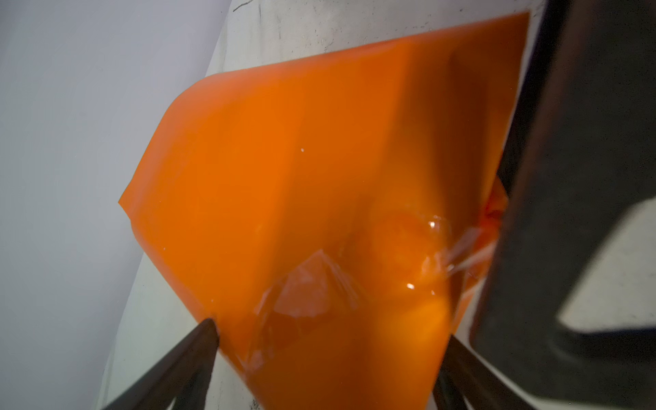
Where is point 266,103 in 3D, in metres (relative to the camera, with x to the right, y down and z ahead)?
(-0.024, -0.039, 0.098)

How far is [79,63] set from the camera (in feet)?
0.981

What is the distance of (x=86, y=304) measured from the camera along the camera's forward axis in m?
0.338

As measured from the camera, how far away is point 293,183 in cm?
8.3

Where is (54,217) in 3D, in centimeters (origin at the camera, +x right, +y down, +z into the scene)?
(-35.2, 1.9, 30.3)

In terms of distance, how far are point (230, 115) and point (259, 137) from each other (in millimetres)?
27

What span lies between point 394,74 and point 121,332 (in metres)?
0.473

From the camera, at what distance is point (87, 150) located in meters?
0.316

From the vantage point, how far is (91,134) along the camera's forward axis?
0.317 m

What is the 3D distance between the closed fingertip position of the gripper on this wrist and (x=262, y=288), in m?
0.031

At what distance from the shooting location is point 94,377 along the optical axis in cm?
35.5

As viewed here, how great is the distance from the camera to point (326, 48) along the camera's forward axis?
0.225 m

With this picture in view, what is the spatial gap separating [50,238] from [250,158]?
39.2 cm

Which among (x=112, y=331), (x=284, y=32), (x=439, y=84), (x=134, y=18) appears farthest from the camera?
(x=112, y=331)

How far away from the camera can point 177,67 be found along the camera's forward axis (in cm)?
37.7

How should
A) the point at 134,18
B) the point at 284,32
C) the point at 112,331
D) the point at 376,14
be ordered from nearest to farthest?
the point at 376,14 < the point at 284,32 < the point at 134,18 < the point at 112,331

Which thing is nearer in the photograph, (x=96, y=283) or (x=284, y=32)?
(x=284, y=32)

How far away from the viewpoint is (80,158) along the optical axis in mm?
313

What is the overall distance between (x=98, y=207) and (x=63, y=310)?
0.461 feet

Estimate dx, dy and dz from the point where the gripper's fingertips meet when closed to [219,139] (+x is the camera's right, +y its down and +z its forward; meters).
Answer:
(-0.048, -0.079, 0.016)

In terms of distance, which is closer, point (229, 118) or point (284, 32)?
point (229, 118)

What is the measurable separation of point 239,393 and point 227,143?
0.612 ft

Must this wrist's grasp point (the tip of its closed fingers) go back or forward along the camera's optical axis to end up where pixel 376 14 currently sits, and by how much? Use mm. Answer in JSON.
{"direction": "forward", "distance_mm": 103}

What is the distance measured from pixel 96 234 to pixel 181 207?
34.0 cm

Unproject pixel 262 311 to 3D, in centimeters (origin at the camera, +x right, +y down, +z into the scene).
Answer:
(-2.2, 3.8, 8.5)

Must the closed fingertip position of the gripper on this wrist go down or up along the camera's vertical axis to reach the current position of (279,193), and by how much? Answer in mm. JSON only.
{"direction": "up", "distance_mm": 54}

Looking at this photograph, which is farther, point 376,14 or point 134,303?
point 134,303
